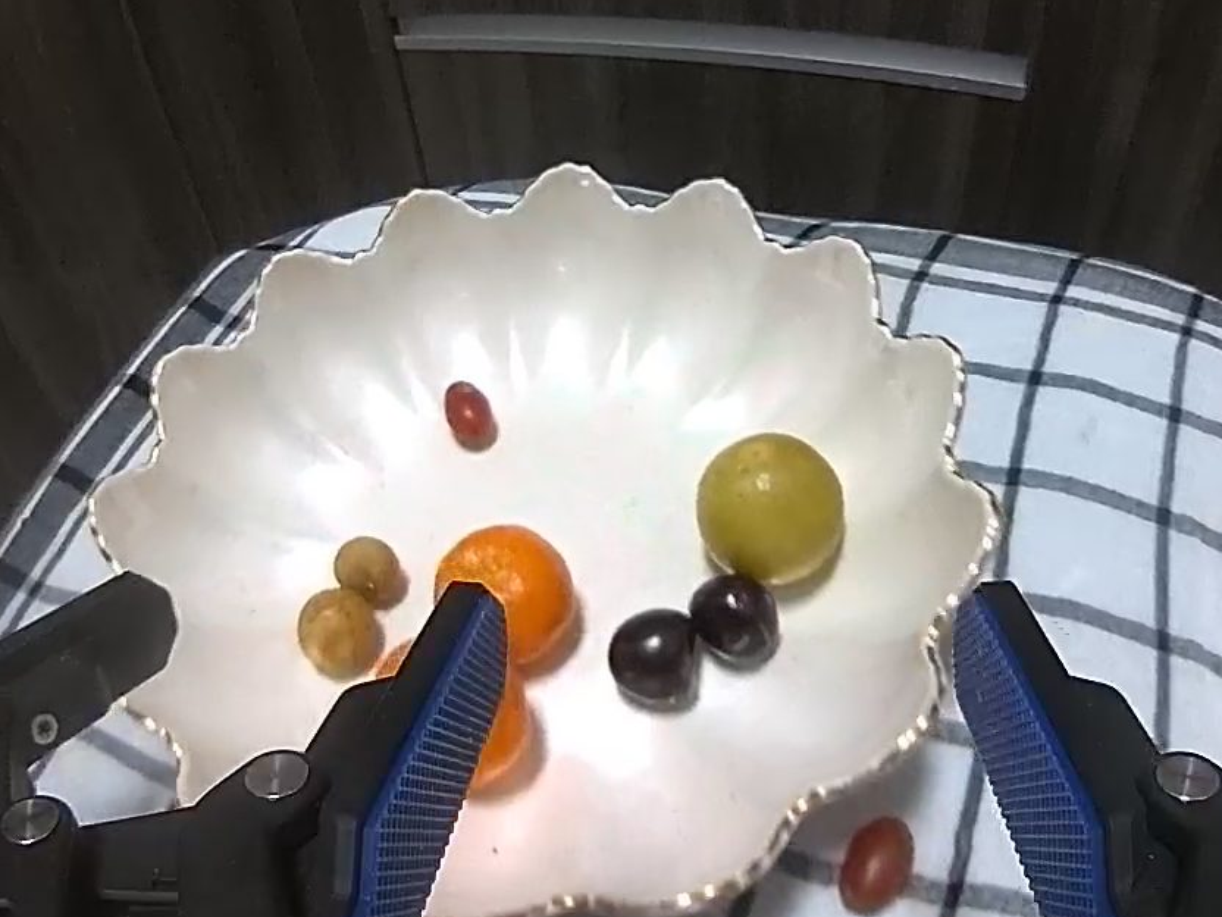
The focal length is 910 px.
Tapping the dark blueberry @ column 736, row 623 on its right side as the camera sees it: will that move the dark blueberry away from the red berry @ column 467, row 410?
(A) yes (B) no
(B)
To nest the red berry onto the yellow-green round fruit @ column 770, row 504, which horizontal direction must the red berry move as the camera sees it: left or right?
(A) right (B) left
(A)
